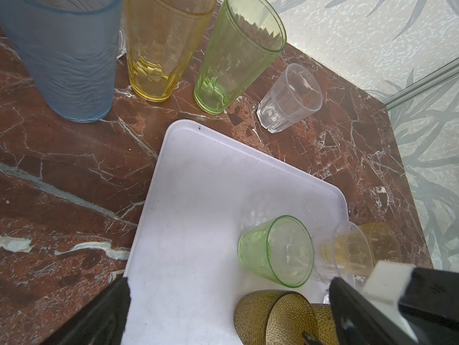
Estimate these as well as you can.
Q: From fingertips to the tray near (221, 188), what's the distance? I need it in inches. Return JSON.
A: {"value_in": 8.1}
